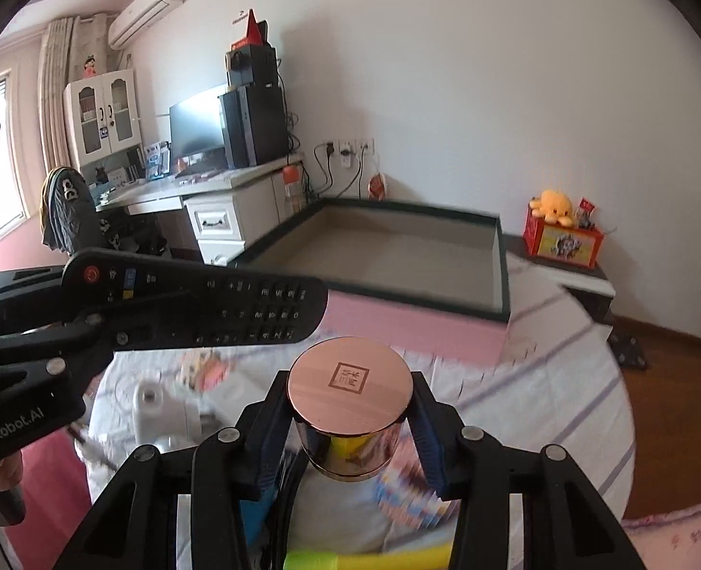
true distance the striped bedsheet at pixel (545, 408) to the surface at (128, 138)	2.67 m
the black remote control at pixel (196, 303) / the round copper-lidded tin at pixel (351, 385) distance	0.08 m
the black remote control at pixel (196, 303) camera range	0.12 m
the striped bedsheet at pixel (545, 408)/the round copper-lidded tin at pixel (351, 385) closer to camera	the round copper-lidded tin
estimated depth of the surface at (459, 231)	0.41 m
closest to lens, the surface at (233, 234) or the surface at (128, 138)	the surface at (233, 234)
